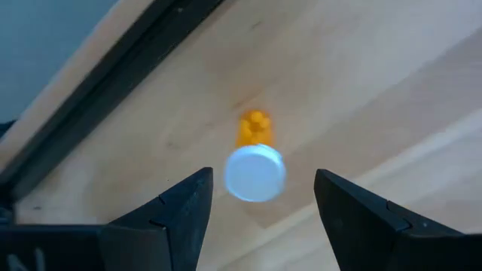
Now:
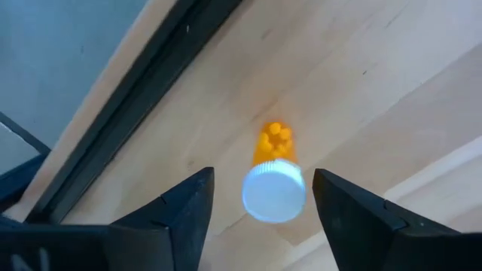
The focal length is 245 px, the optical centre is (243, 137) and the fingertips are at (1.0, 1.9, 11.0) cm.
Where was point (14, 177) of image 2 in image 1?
out of view
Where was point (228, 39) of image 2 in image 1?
[215, 29]
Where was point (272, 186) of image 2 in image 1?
[254, 169]
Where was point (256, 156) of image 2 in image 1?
[237, 140]
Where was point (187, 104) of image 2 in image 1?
[168, 89]
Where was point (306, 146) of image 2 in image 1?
[285, 134]
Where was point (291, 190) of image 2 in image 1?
[272, 173]
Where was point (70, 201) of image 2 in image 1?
[34, 178]
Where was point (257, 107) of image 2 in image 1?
[240, 96]
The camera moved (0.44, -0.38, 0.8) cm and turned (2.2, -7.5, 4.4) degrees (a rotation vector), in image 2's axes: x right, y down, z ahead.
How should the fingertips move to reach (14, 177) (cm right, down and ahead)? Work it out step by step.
Same point in image 1: out of view, so can't triangulate
Estimated depth ≈ 21.3 cm
Right of the camera ≈ -20.2 cm
Down from the camera ≈ 3.5 cm
Offset = (right, down, depth) - fingertips = (-20.2, 3.5, 21.3) - (1.0, 1.9, 11.0) = (-21.2, 1.6, 10.3) cm
Between the fingers? no
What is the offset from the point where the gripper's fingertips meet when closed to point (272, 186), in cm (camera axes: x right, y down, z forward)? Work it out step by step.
Same point in image 1: (254, 169)
Lens distortion: small, but the point shifts too little to triangulate reliably
Estimated depth ≈ 9.9 cm
Right of the camera = (x - centre x) · depth / focal length = (272 - 243) · 9.9 / 245 = 1.2 cm
Down from the camera = (y - centre y) · depth / focal length = (186 - 137) · 9.9 / 245 = 2.0 cm
Offset = (right, down, depth) - fingertips = (1.2, 2.0, 9.9) - (1.0, 1.9, 11.0) = (0.2, 0.1, -1.1) cm
Between the fingers? yes
